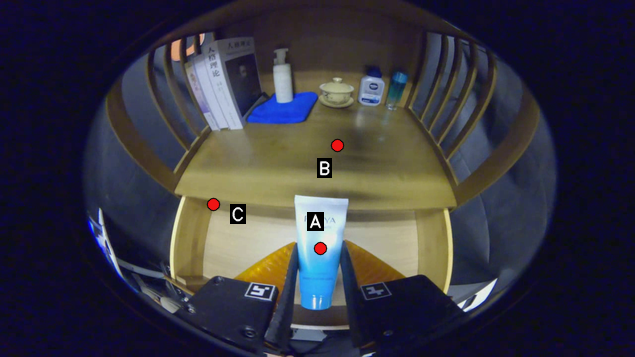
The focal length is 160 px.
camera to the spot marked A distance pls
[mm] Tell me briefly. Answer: Roughly 119 mm.
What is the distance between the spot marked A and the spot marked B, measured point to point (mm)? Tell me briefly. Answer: Around 213 mm.
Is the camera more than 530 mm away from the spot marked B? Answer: nope
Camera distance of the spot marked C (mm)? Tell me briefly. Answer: About 311 mm from the camera.
